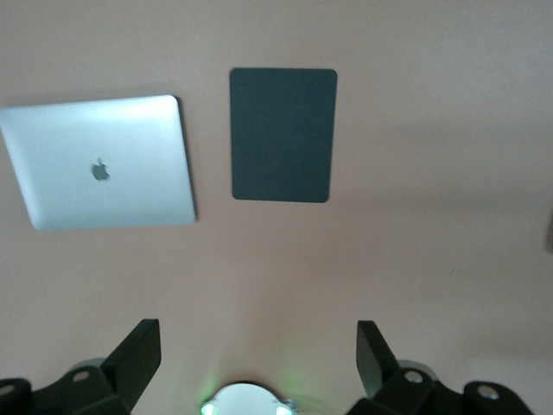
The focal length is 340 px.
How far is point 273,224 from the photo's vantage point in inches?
22.98

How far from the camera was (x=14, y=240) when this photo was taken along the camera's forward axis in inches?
24.58

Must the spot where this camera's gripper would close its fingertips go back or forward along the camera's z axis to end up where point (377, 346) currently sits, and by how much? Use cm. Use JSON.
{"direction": "back", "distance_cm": 3.8}

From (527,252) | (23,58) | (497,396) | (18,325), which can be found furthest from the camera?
(18,325)

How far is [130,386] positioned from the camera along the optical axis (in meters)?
0.12

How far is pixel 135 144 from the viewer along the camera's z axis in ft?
1.79

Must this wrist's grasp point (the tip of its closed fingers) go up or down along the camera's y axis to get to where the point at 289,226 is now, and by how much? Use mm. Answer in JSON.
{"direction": "up", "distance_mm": 37}

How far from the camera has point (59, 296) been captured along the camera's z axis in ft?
2.16

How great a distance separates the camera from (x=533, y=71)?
484mm

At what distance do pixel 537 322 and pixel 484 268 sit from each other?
15.9 centimetres

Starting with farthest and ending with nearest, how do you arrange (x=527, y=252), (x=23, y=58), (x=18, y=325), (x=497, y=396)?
(x=18, y=325)
(x=527, y=252)
(x=23, y=58)
(x=497, y=396)

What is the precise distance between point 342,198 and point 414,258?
171 millimetres

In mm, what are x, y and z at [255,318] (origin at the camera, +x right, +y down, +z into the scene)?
(-46, 208, 649)

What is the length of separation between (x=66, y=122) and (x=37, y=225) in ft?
0.68

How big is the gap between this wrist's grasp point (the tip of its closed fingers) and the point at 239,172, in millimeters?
416

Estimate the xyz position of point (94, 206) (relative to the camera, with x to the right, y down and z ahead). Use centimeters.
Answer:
(-32.5, -0.9, 58.5)

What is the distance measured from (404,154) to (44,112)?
586mm

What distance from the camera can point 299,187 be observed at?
55.9 cm

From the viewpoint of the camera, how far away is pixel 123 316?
2.182 ft

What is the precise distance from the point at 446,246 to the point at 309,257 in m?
0.24

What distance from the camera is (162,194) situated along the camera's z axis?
1.869 feet

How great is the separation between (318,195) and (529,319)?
0.46 meters

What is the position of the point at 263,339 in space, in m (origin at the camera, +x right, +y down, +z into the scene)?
(-0.030, 0.254, 0.664)

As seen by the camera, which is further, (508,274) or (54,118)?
(508,274)

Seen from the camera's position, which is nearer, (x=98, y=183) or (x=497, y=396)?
(x=497, y=396)

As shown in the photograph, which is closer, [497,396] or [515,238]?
[497,396]

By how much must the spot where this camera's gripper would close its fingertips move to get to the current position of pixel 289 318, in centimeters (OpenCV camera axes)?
(3.1, 14.4, 48.0)
